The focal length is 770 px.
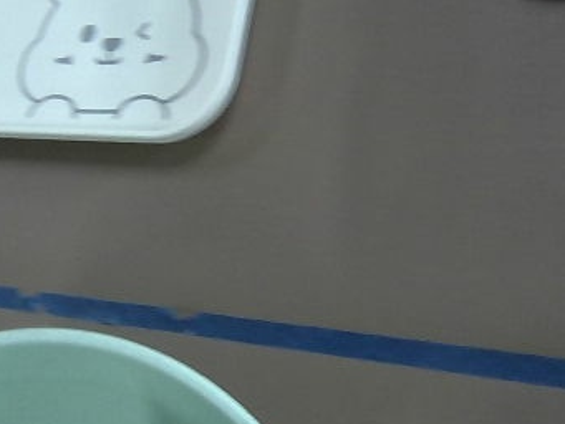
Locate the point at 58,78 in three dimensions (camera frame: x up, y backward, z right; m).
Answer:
(0.065, -0.377, -0.109)

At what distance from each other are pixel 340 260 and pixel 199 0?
14.8cm

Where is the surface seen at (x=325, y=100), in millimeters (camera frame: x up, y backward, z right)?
(46, -321, 18)

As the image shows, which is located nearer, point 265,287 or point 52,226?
point 265,287

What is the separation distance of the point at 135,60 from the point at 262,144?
8.4cm

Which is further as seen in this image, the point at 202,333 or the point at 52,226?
the point at 52,226

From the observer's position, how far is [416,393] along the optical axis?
26.8 centimetres

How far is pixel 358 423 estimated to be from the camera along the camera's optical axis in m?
0.272

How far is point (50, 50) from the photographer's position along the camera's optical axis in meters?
0.386

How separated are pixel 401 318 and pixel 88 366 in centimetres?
13.2

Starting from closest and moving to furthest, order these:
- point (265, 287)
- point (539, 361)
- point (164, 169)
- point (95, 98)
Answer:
point (539, 361), point (265, 287), point (164, 169), point (95, 98)

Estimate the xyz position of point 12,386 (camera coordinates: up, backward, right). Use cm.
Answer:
(-4.2, -18.4, -6.5)

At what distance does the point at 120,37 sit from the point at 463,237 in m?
0.195

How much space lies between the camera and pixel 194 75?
1.142ft

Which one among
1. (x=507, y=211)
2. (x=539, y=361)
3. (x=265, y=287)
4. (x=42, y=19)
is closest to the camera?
(x=539, y=361)

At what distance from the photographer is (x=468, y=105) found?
0.296 meters

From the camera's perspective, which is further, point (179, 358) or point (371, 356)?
point (179, 358)

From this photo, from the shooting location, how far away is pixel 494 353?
26.3 centimetres

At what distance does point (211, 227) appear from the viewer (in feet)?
1.053

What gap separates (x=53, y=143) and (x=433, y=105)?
180 mm

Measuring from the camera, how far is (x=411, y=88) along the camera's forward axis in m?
0.308

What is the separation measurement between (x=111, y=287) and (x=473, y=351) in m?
0.154

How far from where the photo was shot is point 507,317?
26.4cm
